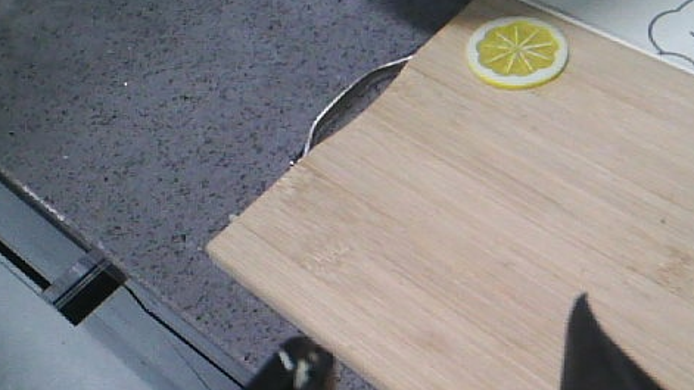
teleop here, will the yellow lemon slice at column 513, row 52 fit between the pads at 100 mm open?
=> Yes.
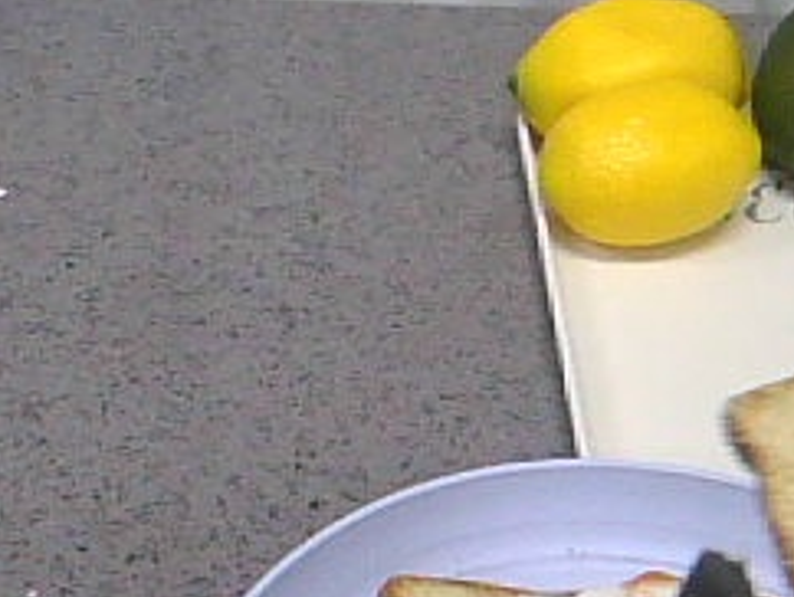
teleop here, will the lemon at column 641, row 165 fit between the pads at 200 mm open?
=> Yes.
